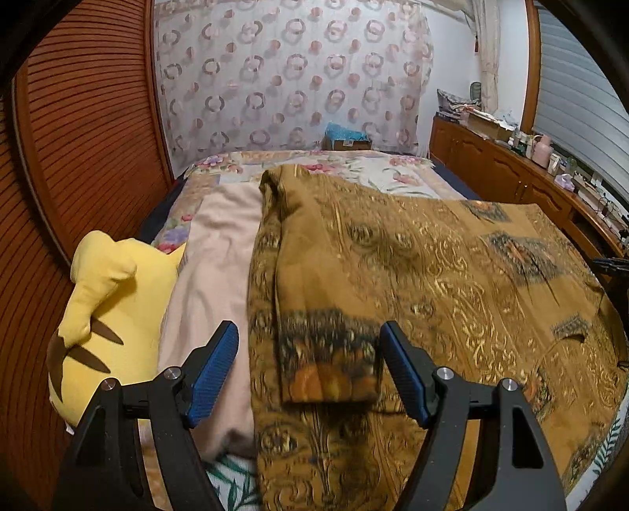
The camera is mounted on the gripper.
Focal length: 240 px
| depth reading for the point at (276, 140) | 1766 millimeters. |
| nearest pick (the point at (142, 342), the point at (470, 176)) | The point at (142, 342). |
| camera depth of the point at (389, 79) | 1476 millimeters. |
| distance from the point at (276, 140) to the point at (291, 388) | 1982 millimeters. |
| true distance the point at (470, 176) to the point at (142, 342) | 2104 millimeters. |
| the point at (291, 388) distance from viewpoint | 110 millimeters. |
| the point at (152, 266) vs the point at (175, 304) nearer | The point at (175, 304). |
